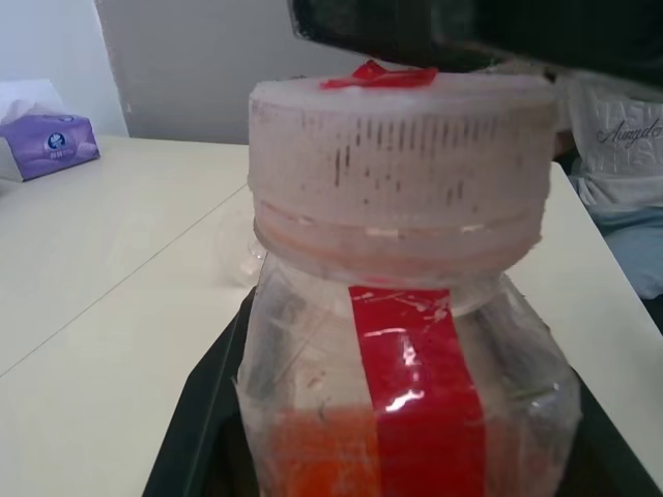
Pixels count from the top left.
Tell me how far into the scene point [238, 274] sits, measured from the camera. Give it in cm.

around 32.6 centimeters

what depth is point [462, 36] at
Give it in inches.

around 2.4 inches

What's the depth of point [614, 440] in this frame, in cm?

around 6.4 centimeters

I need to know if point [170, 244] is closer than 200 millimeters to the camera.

no

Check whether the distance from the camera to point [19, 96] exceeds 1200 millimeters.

no

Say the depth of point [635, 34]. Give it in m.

around 0.060 meters

